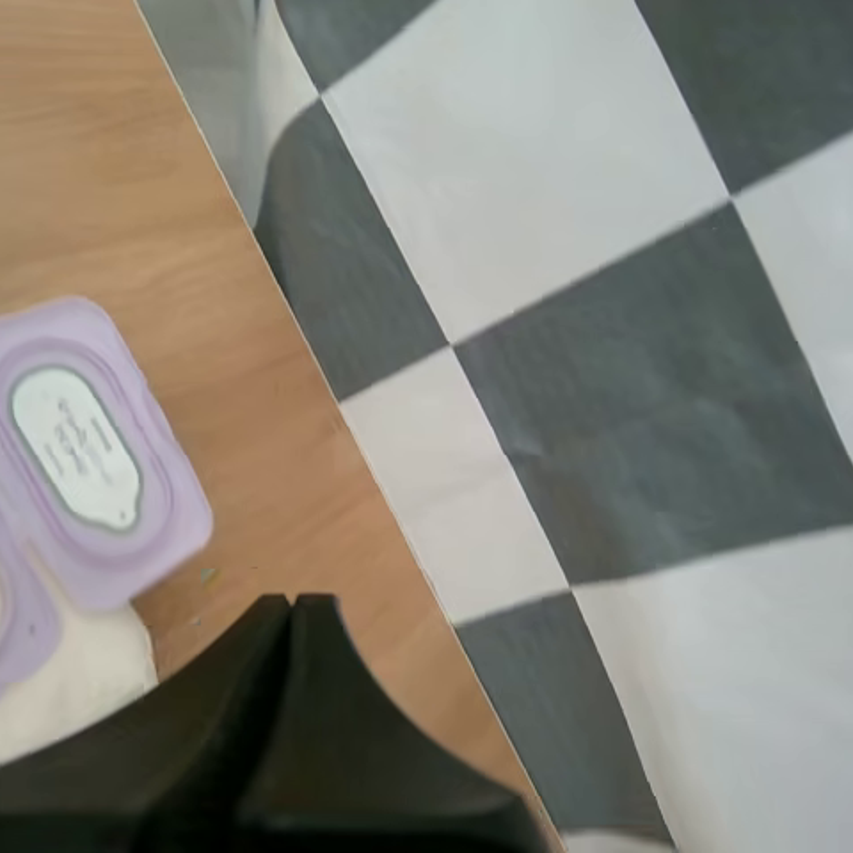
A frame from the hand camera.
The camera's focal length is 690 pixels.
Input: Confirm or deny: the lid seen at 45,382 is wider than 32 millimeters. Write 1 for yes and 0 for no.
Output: 1
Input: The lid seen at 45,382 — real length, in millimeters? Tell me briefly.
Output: The estimate for the length of the lid seen at 45,382 is 109 millimeters.
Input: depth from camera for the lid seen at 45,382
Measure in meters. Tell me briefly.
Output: The lid seen at 45,382 is at a depth of 0.247 meters.
